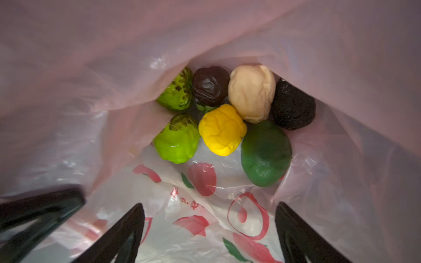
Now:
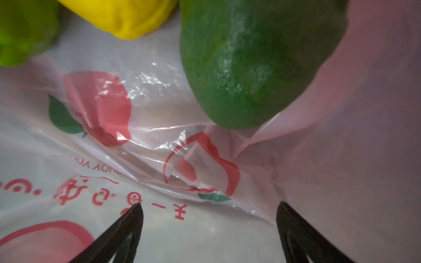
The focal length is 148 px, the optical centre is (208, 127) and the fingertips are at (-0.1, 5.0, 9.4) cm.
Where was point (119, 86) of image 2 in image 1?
[211, 168]
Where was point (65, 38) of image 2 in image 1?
[196, 151]
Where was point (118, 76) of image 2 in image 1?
[212, 164]
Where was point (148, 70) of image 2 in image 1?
[223, 161]
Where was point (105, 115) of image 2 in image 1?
[205, 180]
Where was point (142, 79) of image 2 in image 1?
[221, 165]
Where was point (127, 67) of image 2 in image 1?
[215, 160]
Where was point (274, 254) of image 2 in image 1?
out of view
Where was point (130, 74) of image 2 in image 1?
[216, 163]
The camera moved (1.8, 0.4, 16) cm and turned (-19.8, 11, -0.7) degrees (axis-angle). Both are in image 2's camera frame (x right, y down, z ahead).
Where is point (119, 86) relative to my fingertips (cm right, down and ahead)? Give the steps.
Match in image 1: (211, 168)
Lens distortion: small
Corrected for the turn = (211, 168) rotated by (19.8, -11, 0.7) degrees = (182, 116)
Parallax in x = 182 - 119 = 63 px
Pixels from centre = 182 - 208 = -26 px
Depth = (focal length * move right - pixels from centre * move ahead) / parallax = (148 * 1.8 - (-26) * 16) / 63 = (266.4 - (-416)) / 63 = 682.4 / 63 = 10.8 cm
Right of the camera: about -6.5 cm
Down from the camera: about -2.8 cm
Offset = (right, down, depth) - fingertips = (-6.5, -2.8, 10.8) - (-0.1, 5.0, 9.4) = (-6.4, -7.8, 1.4) cm
Between the fingers? no
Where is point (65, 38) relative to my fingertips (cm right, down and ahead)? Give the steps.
Match in image 1: (196, 151)
Lens distortion: small
Corrected for the turn = (196, 151) rotated by (19.8, -11, 0.7) degrees = (166, 99)
Parallax in x = 166 - 65 = 101 px
Pixels from centre = 166 - 208 = -42 px
Depth = (focal length * move right - pixels from centre * move ahead) / parallax = (148 * 1.8 - (-42) * 16) / 101 = (266.4 - (-672)) / 101 = 938.4 / 101 = 9.3 cm
Right of the camera: about -9.1 cm
Down from the camera: about -5.3 cm
Offset = (right, down, depth) - fingertips = (-9.1, -5.3, 9.3) - (-0.1, 5.0, 9.4) = (-9.0, -10.3, -0.1) cm
Between the fingers? no
